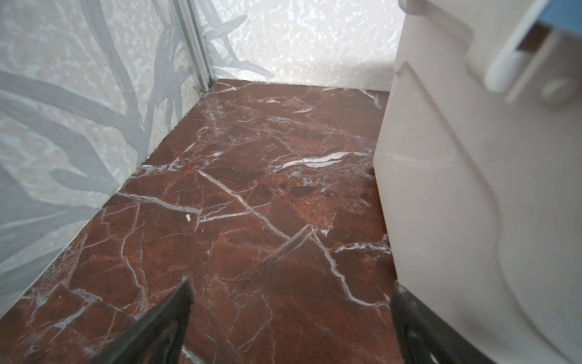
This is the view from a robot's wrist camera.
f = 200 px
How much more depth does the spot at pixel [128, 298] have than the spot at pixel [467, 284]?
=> 75 millimetres.
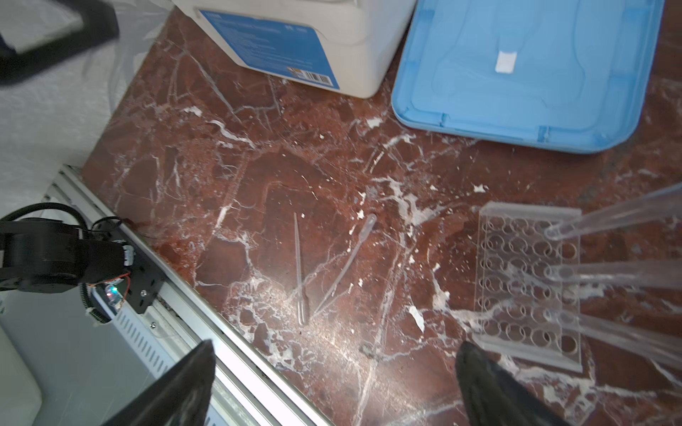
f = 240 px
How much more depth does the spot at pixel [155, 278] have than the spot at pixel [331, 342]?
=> 88 millimetres.
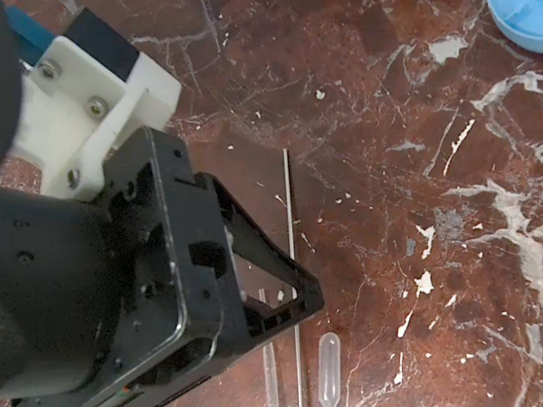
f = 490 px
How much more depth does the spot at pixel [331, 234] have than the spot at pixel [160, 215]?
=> 117 millimetres.
